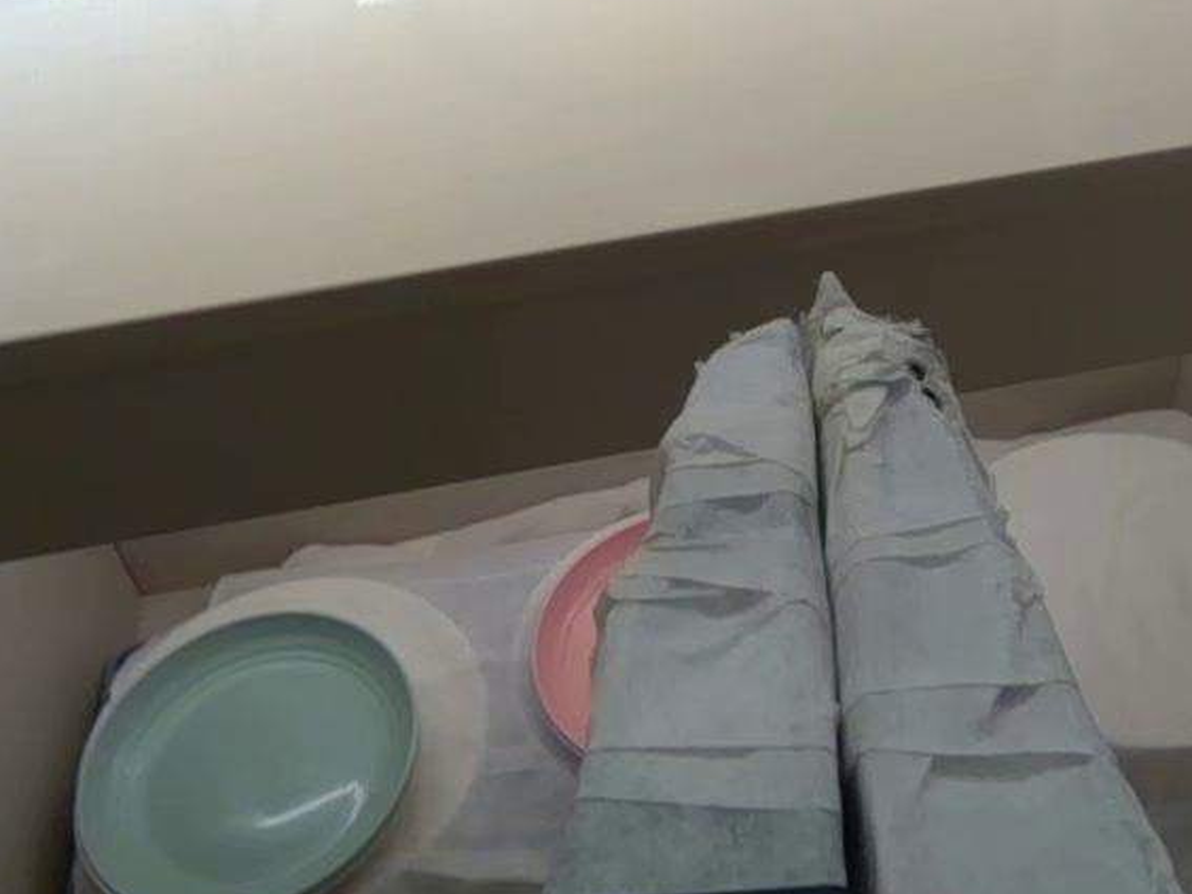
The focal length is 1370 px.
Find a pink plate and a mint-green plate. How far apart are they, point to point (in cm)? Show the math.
Pink plate: pixel (555, 674), depth ≈ 77.2 cm
Mint-green plate: pixel (255, 748), depth ≈ 76.4 cm
Difference across the image ≈ 17.4 cm
Depth difference = 77.2 - 76.4 = 0.8 cm
Total distance = √(difference across the image² + depth difference²) = √(17.4² + 0.8²) = 17.4 cm
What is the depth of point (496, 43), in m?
0.516
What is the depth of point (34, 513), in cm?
45.1
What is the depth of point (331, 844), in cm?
71.8
